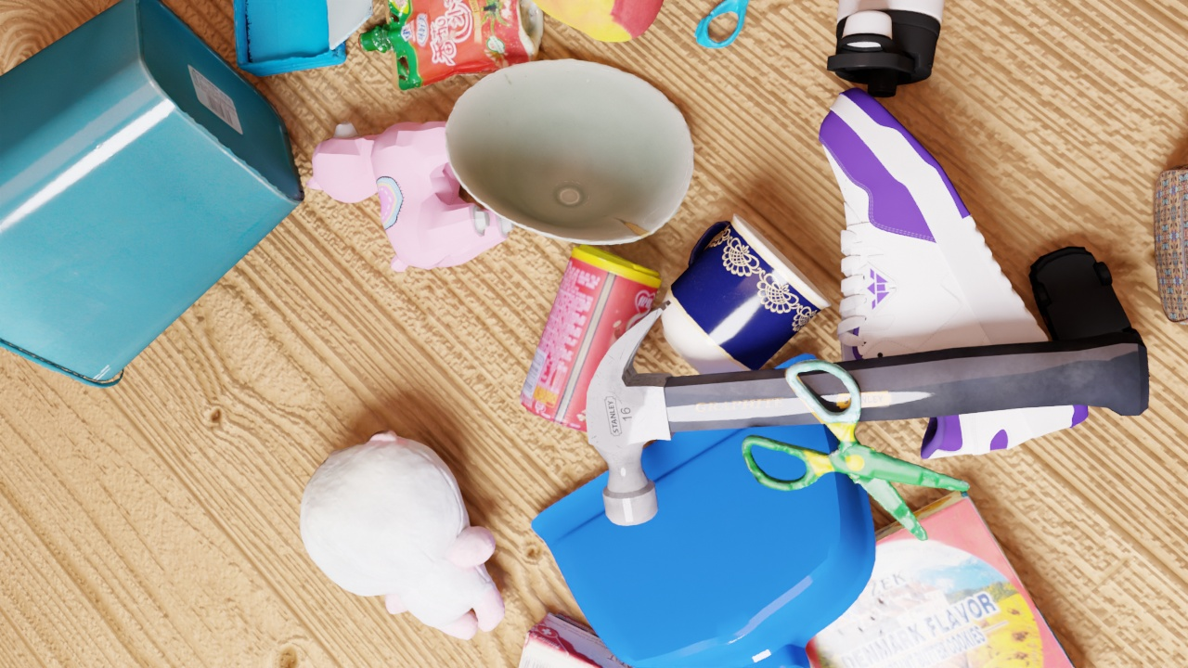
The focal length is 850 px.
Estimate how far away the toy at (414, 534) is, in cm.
64.2
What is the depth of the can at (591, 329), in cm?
60.6
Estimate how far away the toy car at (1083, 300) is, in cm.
52.6
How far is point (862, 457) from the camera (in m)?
0.48
